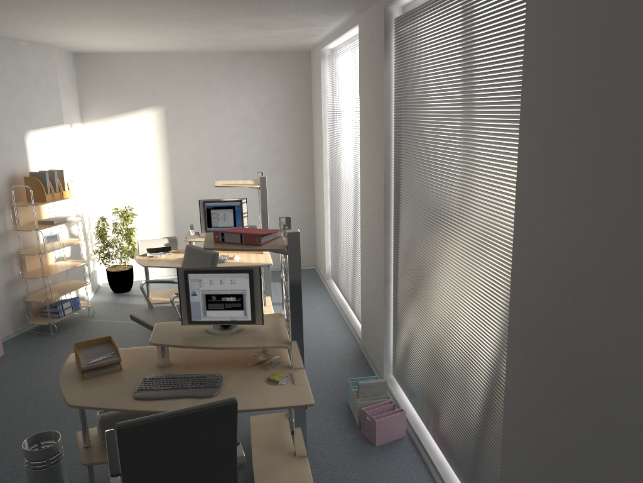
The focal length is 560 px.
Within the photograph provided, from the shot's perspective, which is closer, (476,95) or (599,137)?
(599,137)

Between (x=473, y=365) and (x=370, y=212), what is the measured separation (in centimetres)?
199

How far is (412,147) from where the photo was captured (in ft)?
12.3

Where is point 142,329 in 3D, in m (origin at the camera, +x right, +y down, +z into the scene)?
(-1.91, 0.93, 5.94)

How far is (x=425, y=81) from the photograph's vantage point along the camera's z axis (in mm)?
3437

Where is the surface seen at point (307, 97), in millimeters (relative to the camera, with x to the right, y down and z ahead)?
(-183, -1952, 7542)

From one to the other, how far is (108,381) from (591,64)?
2890mm

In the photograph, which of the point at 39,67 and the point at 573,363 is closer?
the point at 573,363

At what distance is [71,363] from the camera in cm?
346

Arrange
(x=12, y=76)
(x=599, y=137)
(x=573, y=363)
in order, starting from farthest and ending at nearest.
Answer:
1. (x=12, y=76)
2. (x=573, y=363)
3. (x=599, y=137)

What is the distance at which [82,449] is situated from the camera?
334cm

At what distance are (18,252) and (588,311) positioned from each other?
18.7ft

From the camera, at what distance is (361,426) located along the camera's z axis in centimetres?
402

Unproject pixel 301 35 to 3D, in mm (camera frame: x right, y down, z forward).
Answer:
(-214, -2160, 5848)

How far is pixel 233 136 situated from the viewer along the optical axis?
7.50 meters

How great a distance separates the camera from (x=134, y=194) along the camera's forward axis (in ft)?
24.5

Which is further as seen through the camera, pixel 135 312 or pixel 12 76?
pixel 12 76

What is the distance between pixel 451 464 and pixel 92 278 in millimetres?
5435

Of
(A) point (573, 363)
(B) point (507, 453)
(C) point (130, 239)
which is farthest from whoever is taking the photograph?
(C) point (130, 239)

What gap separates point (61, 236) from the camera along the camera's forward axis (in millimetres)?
6245

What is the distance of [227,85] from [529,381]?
239 inches

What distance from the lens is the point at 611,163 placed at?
1.70 m

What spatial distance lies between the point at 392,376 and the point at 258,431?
1359 mm
